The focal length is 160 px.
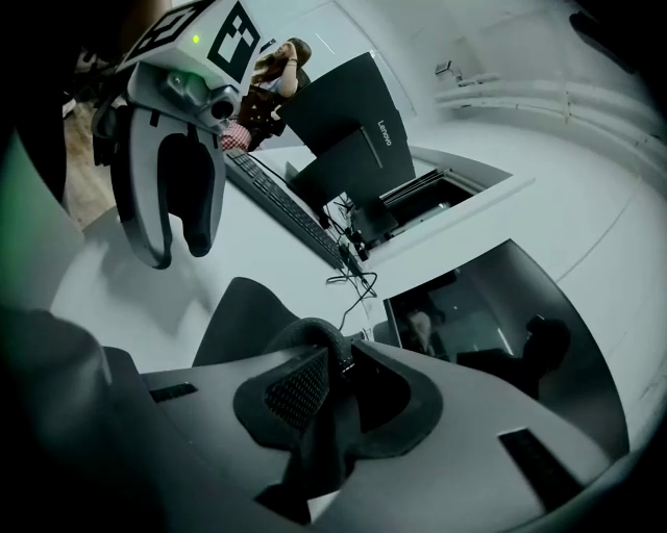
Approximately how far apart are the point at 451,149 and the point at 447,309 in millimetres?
1565

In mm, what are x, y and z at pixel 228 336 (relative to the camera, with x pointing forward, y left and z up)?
(149, 123, -82)

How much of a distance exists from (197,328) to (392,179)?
0.785 meters

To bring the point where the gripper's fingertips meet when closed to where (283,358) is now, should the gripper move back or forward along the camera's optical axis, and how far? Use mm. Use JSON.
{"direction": "back", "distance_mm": 30}

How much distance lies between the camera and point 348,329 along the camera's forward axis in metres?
0.381

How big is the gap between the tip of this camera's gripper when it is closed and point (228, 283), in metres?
0.158

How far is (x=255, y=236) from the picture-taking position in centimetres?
26.4

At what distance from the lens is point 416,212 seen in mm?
1261

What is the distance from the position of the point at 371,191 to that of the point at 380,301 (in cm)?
49.2

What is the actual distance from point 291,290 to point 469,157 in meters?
1.473

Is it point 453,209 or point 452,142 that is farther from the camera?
point 452,142

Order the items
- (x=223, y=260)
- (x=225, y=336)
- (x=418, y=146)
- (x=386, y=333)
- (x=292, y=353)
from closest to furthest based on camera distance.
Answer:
(x=292, y=353), (x=225, y=336), (x=223, y=260), (x=386, y=333), (x=418, y=146)

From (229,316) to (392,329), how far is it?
0.315 meters

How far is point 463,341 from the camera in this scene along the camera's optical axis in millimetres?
226

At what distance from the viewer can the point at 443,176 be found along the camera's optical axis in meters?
1.186

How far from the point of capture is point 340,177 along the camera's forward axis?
1.700 ft

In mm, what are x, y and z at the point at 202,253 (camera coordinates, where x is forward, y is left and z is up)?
(109, 114, 9)

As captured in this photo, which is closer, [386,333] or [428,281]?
[428,281]

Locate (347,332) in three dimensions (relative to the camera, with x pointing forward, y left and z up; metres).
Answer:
(0.370, -0.024, -0.168)

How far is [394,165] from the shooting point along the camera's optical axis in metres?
0.572

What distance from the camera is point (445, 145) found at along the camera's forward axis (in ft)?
3.755

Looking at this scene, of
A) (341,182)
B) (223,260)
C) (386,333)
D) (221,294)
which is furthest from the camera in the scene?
(341,182)

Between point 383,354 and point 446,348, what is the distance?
252mm

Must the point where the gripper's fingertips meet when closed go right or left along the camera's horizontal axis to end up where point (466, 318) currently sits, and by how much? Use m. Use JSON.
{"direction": "right", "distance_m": 0.255}

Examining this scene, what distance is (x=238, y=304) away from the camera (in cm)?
17.7

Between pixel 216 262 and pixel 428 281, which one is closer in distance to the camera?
pixel 216 262

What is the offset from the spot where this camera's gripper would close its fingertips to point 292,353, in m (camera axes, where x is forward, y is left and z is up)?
(-0.022, 0.020, 0.000)
